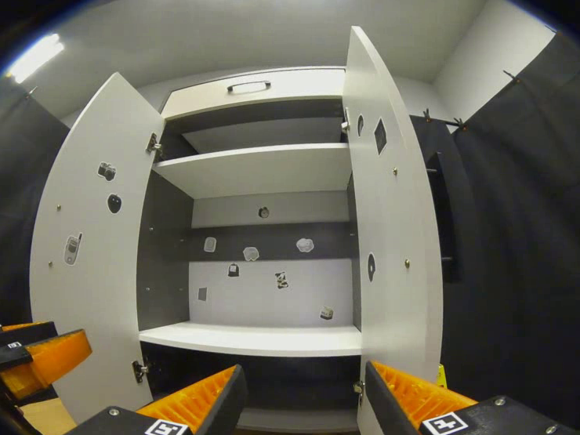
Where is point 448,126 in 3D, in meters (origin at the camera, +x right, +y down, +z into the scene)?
(0.884, -0.628, 1.130)

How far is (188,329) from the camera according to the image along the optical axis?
0.532 m

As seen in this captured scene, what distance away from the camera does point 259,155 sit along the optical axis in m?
0.565

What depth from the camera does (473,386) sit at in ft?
1.951

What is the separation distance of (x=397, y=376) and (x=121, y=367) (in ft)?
1.673

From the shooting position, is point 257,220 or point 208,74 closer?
point 257,220

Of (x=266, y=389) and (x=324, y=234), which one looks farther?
(x=324, y=234)

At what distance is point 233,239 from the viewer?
74.9cm

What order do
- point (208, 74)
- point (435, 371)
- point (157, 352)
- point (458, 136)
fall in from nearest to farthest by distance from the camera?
point (435, 371), point (157, 352), point (458, 136), point (208, 74)

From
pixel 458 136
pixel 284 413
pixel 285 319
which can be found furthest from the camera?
pixel 458 136

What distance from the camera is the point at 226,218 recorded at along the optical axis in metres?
0.774

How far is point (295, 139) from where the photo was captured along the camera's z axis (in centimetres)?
75.9

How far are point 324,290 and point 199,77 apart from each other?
2254mm

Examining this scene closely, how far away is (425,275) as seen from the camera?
0.539 ft

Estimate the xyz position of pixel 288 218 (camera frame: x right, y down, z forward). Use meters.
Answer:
(-0.004, 0.002, 0.756)

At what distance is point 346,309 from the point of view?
2.139ft

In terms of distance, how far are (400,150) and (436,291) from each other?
0.481 feet

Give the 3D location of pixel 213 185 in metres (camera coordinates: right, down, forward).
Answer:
(-0.225, -0.112, 0.712)

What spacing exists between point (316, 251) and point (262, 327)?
294 millimetres

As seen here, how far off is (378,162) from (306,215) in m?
0.470

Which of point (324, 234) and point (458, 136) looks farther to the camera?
point (458, 136)

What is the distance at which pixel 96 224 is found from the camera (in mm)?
359

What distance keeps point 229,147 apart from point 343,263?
1.834 ft
